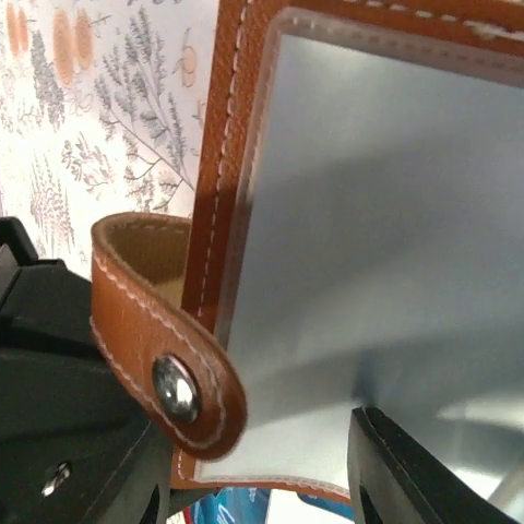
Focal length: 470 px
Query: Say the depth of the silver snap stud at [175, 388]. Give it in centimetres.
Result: 6.7 cm
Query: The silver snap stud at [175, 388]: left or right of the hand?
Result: left
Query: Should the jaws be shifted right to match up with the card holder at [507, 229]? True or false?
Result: true
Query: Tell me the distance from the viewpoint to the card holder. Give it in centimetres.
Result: 7.0 cm
